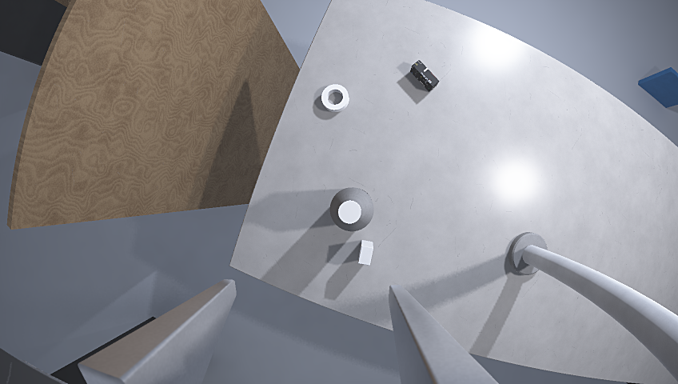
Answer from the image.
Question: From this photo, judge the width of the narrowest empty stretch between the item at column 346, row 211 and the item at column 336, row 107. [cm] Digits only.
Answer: 15.5

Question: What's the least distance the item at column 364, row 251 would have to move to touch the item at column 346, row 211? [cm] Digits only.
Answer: 3.6

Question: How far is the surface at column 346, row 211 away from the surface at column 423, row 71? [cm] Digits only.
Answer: 33.8

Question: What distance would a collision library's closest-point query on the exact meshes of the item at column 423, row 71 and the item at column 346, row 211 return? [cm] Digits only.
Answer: 24.0

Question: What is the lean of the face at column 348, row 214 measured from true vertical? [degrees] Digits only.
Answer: 90

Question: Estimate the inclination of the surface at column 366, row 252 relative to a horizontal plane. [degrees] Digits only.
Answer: 0

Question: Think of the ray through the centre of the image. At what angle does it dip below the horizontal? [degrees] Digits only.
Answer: 85

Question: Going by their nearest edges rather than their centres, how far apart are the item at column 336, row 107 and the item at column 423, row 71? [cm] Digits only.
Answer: 13.7

